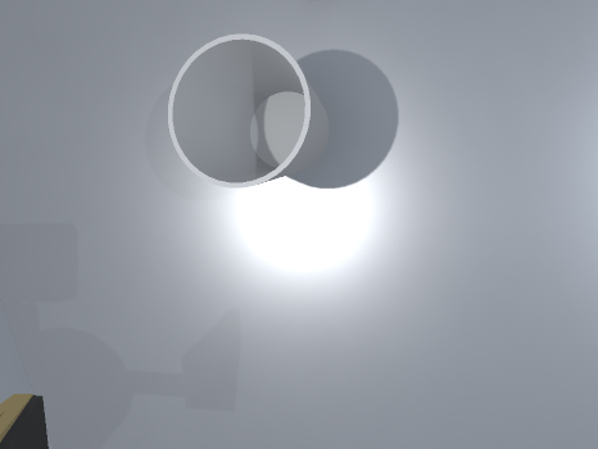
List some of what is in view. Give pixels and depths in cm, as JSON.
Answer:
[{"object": "cup", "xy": [245, 113], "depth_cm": 45.2}]

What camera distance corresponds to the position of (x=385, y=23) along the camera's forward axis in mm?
440

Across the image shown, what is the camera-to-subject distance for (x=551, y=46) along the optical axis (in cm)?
41.4

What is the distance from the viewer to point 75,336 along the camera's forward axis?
51.1 centimetres

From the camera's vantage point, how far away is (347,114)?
0.448 meters

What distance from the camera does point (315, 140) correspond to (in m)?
0.393

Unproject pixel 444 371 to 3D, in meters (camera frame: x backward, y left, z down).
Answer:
(-0.436, -0.096, 0.097)

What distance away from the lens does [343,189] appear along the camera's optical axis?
1.478 ft

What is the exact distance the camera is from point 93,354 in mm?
507

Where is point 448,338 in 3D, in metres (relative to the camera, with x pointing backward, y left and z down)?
(-0.435, -0.098, 0.075)

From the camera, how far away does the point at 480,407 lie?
0.430 m

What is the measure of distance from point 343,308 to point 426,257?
2.61 inches
